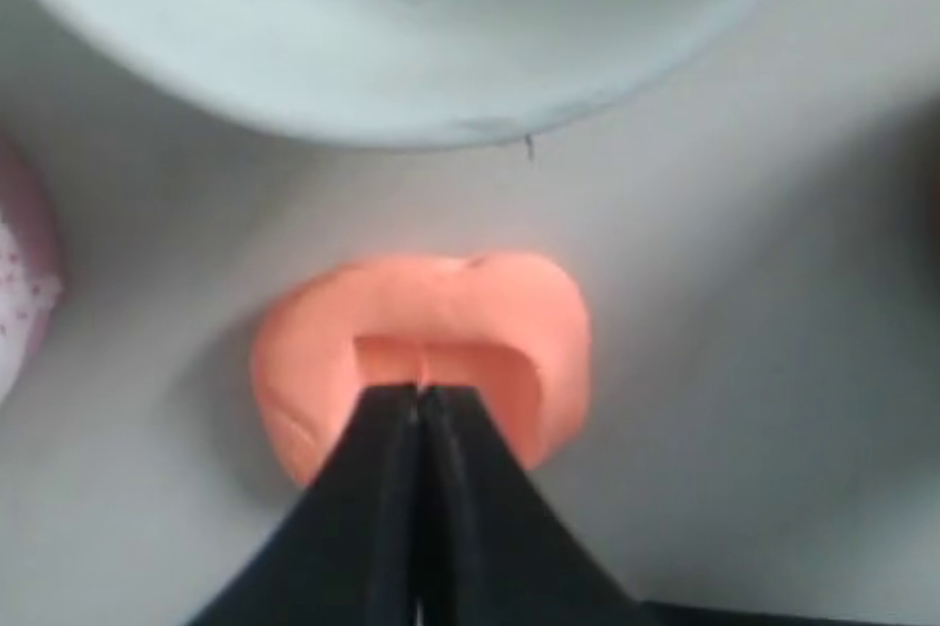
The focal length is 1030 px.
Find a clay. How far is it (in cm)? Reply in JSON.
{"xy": [302, 372], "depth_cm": 17.8}
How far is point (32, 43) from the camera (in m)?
0.181
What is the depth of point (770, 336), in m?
0.199
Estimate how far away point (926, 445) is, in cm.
20.4
